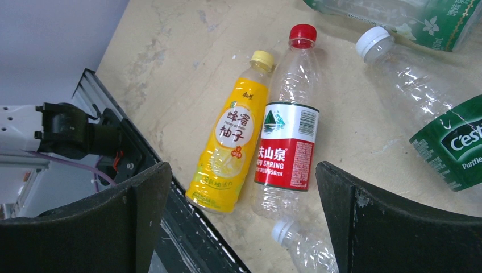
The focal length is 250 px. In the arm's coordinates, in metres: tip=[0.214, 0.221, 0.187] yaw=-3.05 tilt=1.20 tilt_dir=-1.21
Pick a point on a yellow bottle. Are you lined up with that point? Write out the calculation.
Yellow bottle: pixel (226, 156)
Where the gripper would land, going straight down: (326, 180)
Offset right in the image ≈ -0.101 m
Offset up in the image ≈ 0.030 m
Image right, in the arm's axes = (cos(yaw), sin(yaw)) = (cos(-3.05), sin(-3.05)) = (-0.996, -0.091)
Image up, in the arm's axes = (-sin(yaw), cos(yaw)) = (0.091, -0.996)
Move = offset right × image right + offset up × image up = -0.101 × (-0.996, -0.091) + 0.030 × (0.091, -0.996) = (0.103, -0.021) m
New position = tip + move = (0.214, 0.221) + (0.103, -0.021) = (0.317, 0.200) m
Distance to move = √(0.103² + (-0.021)²) = 0.105 m
Lined up (within 0.02 m)? 0.105 ≥ 0.02, so no
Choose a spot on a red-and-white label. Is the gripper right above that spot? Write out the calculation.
Red-and-white label: pixel (290, 125)
Where the gripper would land, going straight down: (326, 180)
Offset right in the image ≈ -0.016 m
Offset up in the image ≈ 0.055 m
Image right, in the arm's axes = (cos(yaw), sin(yaw)) = (cos(-3.05), sin(-3.05)) = (-0.996, -0.091)
Image up, in the arm's axes = (-sin(yaw), cos(yaw)) = (0.091, -0.996)
Move = offset right × image right + offset up × image up = -0.016 × (-0.996, -0.091) + 0.055 × (0.091, -0.996) = (0.021, -0.053) m
New position = tip + move = (0.214, 0.221) + (0.021, -0.053) = (0.235, 0.168) m
Distance to move = √(0.021² + (-0.053)²) = 0.057 m
Lined up (within 0.02 m)? 0.057 ≥ 0.02, so no
